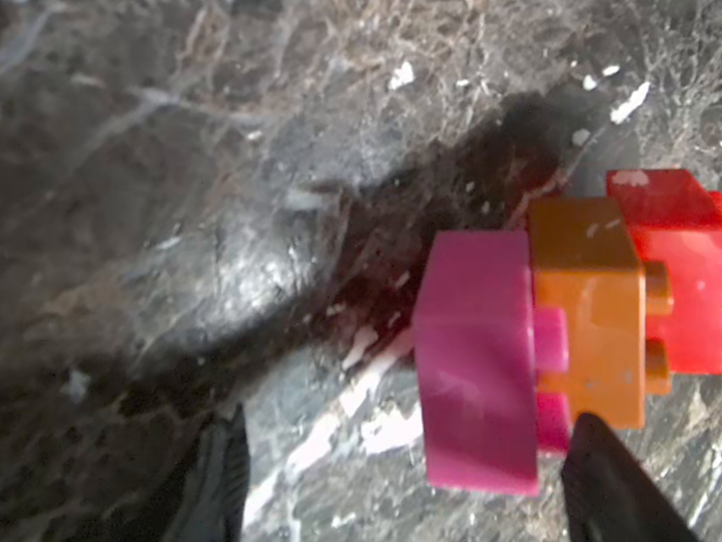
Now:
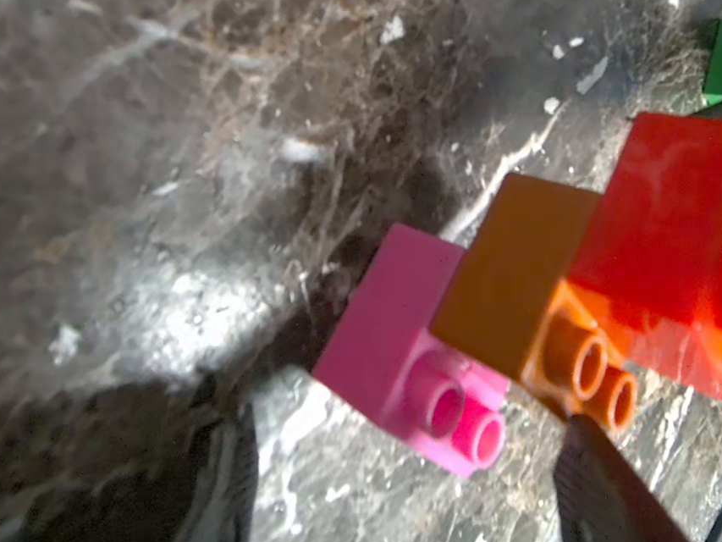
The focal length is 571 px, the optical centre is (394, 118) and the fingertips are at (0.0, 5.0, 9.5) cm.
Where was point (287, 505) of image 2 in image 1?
[292, 530]
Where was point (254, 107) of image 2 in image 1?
[255, 161]
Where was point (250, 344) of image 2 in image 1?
[253, 381]
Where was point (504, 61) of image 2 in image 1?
[526, 96]
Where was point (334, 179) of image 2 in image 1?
[339, 225]
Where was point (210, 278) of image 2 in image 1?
[213, 323]
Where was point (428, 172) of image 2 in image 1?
[440, 212]
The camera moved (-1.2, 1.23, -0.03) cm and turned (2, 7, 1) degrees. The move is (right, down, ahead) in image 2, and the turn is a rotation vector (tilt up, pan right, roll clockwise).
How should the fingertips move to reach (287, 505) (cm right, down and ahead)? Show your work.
Same point in image 1: (292, 530)
Lens distortion: small
Without the rotation = (292, 530) rotated by (-2, -7, -1) degrees = (222, 577)
Shift in y = 577 - 505 = 72 px
Pixels from centre = 577 - 118 = 459 px
Depth = (focal length * move down - pixels from centre * move ahead) / shift = (571 * 1.23 - 459 * (-0.03)) / 72 = (702.33 - (-13.77)) / 72 = 716.1 / 72 = 9.9 cm
Right of the camera: about -1.9 cm
Down from the camera: about 6.3 cm
From the fingertips = (right, down, depth) - fingertips = (-1.9, 6.3, 9.9) - (0.0, 5.0, 9.5) = (-1.9, 1.3, 0.4) cm
Between the fingers? maybe
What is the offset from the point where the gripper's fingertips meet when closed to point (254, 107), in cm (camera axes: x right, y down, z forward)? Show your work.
Same point in image 1: (255, 161)
Lens distortion: small
Without the rotation = (255, 161) rotated by (-2, -7, -1) degrees = (179, 186)
Shift in y = 186 - 107 = 79 px
Pixels from centre = 186 - 118 = 68 px
Depth = (focal length * move down - pixels from centre * move ahead) / shift = (571 * 1.23 - 68 * (-0.03)) / 79 = (702.33 - (-2.04)) / 79 = 704.37 / 79 = 8.9 cm
Right of the camera = (x - centre x) * depth / focal length = (254 - 394) * 8.9 / 571 = -2.2 cm
Down from the camera = (y - centre y) * depth / focal length = (107 - 118) * 8.9 / 571 = -0.2 cm
From the fingertips = (right, down, depth) - fingertips = (-2.2, -0.2, 8.9) - (0.0, 5.0, 9.5) = (-2.2, -5.2, -0.6) cm
Between the fingers? no
